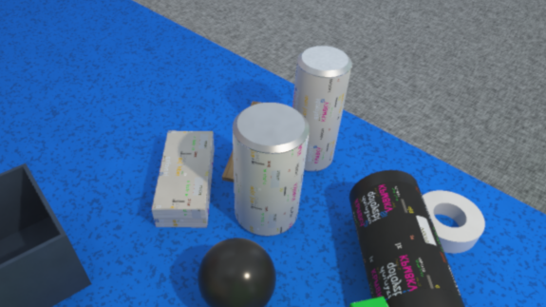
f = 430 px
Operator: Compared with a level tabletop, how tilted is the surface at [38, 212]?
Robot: ~90°.
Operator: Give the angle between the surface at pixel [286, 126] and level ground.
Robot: ~0°.
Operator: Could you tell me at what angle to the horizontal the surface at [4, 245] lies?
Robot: ~0°.
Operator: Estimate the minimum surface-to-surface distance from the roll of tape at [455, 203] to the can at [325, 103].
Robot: ~10 cm.
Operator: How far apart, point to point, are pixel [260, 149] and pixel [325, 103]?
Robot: ~11 cm.
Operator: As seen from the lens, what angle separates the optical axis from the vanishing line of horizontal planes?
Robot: ~43°.
